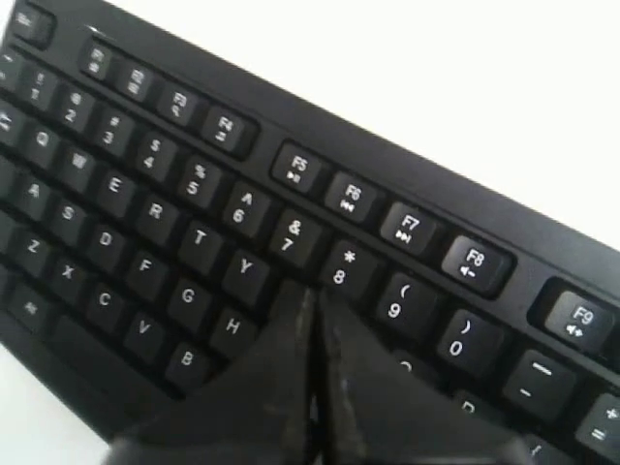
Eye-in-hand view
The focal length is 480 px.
Q: Quick one: lateral offset from the jaws to the keyboard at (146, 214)?
[A] right: 2.3 in [B] left: 2.3 in
A: B
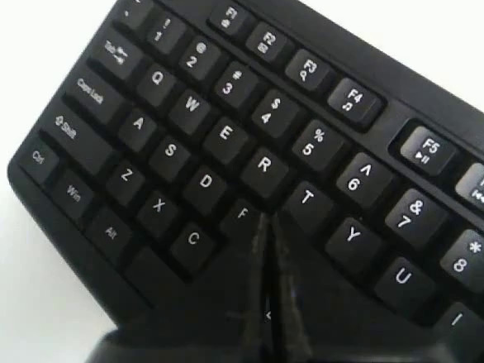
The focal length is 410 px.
Q: Quick one: lateral offset from the jaws to the keyboard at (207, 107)?
[A] left: 0.9 in [B] right: 0.9 in
A: A
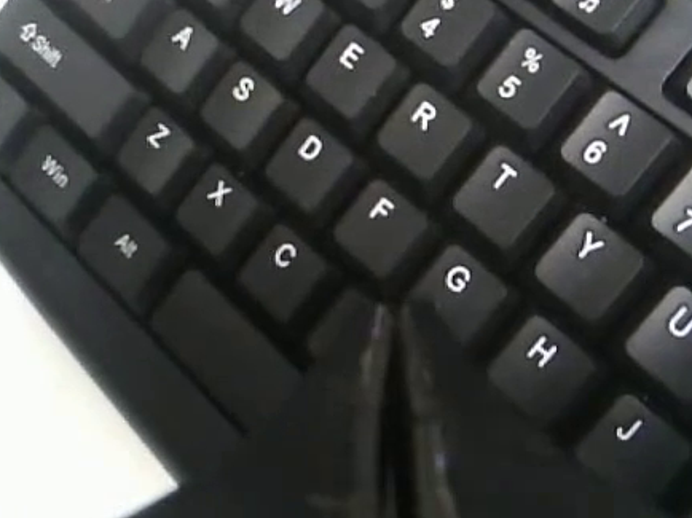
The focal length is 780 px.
Q: Quick one: lateral offset from the jaws to the keyboard at (424, 118) in inches?
A: Right: 0.3 in
